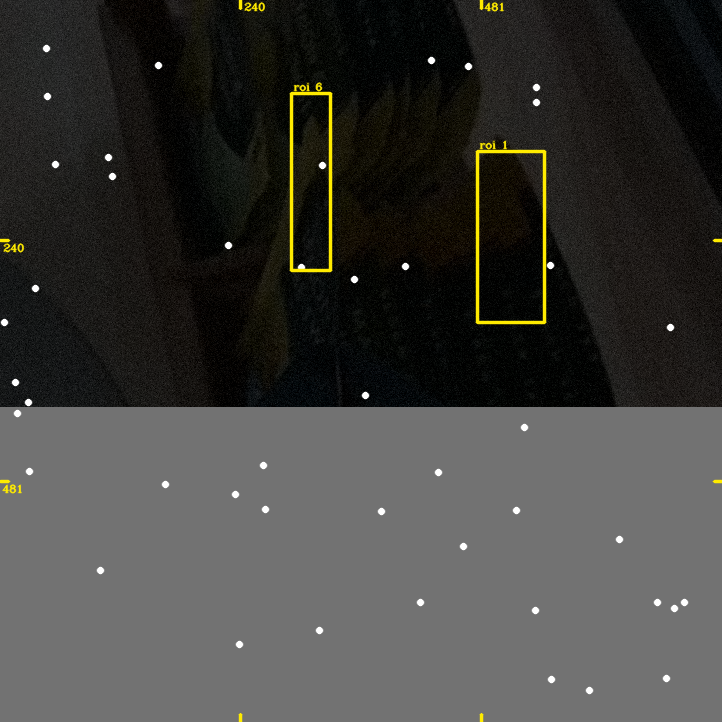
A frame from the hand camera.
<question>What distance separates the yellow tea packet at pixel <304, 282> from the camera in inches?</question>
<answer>About 5 inches</answer>
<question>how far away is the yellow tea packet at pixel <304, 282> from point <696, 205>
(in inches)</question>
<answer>About 6 inches</answer>
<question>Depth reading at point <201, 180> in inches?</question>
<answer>About 6 inches</answer>
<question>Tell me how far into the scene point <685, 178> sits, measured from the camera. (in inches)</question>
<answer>About 9 inches</answer>
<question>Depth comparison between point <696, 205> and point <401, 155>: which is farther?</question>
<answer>Point <696, 205></answer>
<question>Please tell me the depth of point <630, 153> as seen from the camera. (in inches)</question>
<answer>About 9 inches</answer>
